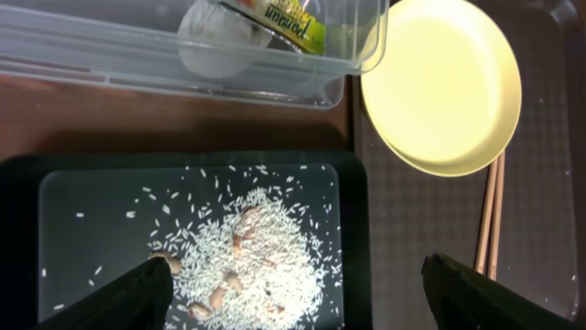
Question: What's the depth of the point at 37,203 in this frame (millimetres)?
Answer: In camera coordinates, the point at 37,203 has a depth of 227 mm.

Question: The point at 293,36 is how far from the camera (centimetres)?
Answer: Relative to the camera, the point at 293,36 sits at a depth of 25.9 cm.

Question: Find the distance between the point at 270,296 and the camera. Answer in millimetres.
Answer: The range from the camera to the point at 270,296 is 263 mm.

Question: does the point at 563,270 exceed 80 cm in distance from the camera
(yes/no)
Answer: no

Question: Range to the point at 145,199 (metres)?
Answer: Relative to the camera, the point at 145,199 sits at a depth of 0.245 m.

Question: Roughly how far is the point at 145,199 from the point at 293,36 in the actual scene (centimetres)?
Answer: Taking depth into account, the point at 145,199 and the point at 293,36 are 18.7 cm apart.

